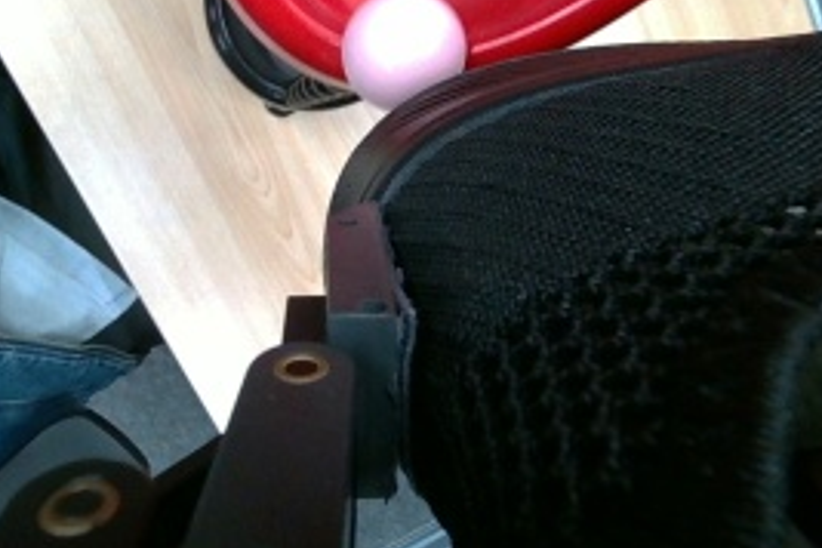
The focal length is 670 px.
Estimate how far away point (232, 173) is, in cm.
50.3
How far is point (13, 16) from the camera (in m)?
0.460
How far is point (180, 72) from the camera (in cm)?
48.6
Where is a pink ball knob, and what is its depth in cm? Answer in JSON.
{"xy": [401, 38], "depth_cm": 16.3}
